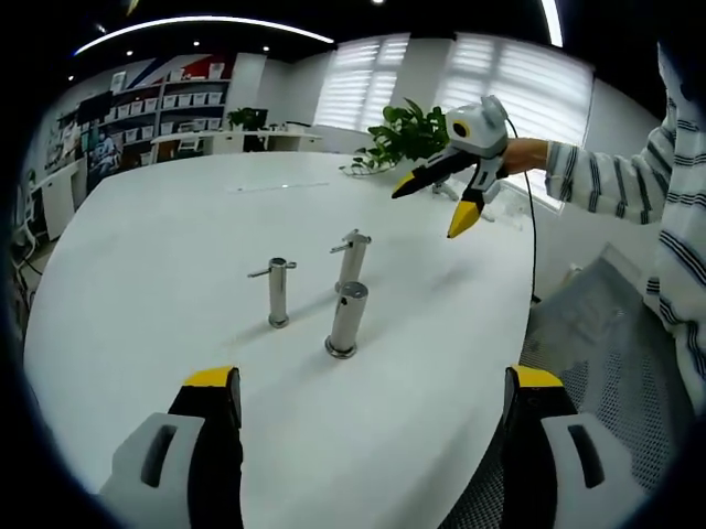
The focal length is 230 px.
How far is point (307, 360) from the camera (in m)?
0.171
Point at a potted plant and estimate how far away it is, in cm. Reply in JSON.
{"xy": [413, 137], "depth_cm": 76.2}
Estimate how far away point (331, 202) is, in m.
0.496
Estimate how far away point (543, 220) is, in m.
1.817
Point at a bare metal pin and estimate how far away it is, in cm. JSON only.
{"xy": [356, 243], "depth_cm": 21.8}
